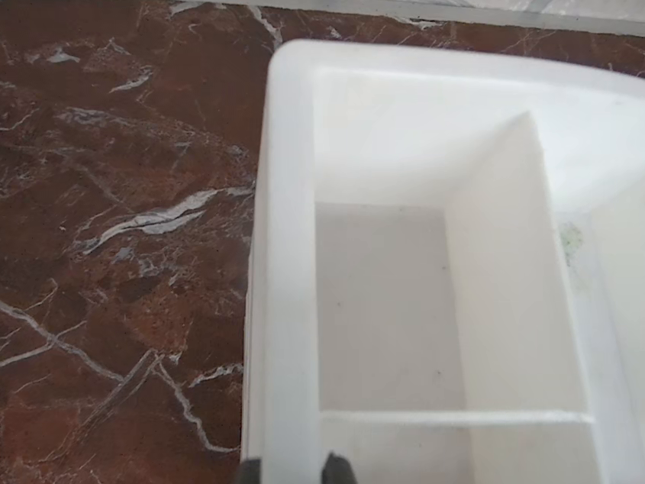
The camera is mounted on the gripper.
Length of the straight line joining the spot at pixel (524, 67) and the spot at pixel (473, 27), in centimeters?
About 35.9 cm.
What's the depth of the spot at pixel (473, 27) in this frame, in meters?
About 0.463 m.
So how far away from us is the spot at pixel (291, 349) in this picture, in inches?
About 3.7 in.
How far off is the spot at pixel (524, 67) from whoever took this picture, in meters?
About 0.142 m.
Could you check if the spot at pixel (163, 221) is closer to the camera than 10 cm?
No.
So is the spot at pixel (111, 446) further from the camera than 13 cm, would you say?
Yes.
